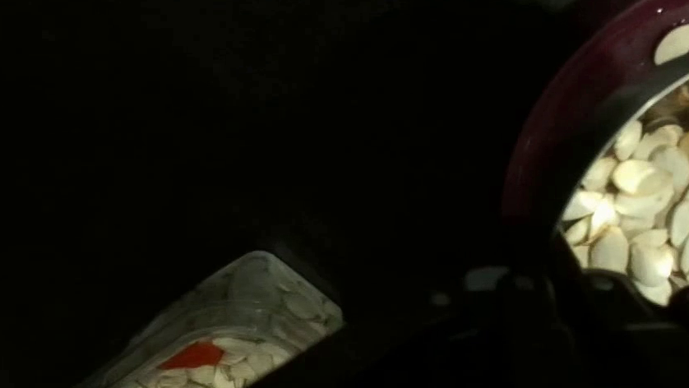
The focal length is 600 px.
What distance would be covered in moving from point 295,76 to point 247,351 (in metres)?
0.127

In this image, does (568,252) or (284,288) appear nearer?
(568,252)

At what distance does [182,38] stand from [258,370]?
5.97 inches

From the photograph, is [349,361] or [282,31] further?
[282,31]

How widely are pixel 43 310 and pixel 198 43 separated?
15.4 cm

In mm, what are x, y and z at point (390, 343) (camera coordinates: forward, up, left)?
(105, -26, -8)

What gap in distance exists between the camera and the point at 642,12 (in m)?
0.209

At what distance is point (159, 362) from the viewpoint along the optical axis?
0.275 m

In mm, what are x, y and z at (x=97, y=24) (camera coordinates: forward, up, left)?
(231, 62, 89)

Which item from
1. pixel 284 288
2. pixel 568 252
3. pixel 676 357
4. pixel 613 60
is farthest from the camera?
pixel 284 288

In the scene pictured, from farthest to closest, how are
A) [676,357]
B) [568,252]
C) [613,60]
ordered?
[613,60], [568,252], [676,357]

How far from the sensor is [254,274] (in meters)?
0.266

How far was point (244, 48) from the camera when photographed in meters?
0.234

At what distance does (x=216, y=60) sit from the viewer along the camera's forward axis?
0.237 meters

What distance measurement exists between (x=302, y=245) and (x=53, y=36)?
127 millimetres

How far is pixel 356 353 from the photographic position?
0.338 feet

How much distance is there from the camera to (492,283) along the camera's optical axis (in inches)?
5.14

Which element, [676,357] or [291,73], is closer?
[676,357]

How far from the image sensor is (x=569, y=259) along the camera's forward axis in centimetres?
13.6

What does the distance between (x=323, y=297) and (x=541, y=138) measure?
124 mm

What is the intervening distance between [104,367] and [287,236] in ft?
0.377

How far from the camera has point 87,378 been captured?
292mm

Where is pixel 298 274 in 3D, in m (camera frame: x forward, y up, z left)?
(0.281, -0.037, 0.021)
